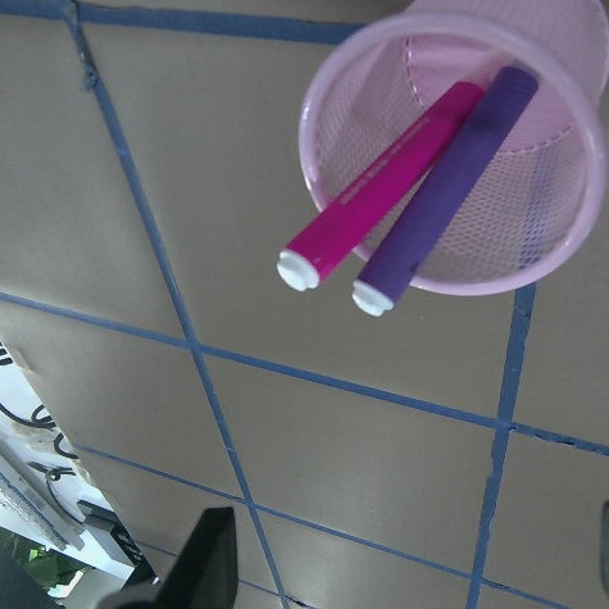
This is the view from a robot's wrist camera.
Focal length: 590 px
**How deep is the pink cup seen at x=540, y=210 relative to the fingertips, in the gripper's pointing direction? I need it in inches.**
Close to 2.3 inches.

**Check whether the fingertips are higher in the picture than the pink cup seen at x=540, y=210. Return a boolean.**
False.

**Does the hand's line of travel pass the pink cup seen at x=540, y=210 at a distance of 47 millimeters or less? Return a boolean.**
False

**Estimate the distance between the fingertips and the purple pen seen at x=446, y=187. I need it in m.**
It measures 0.089 meters.

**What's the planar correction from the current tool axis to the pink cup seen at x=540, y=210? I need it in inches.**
The gripper should go 1.9 inches right and 3.3 inches up.

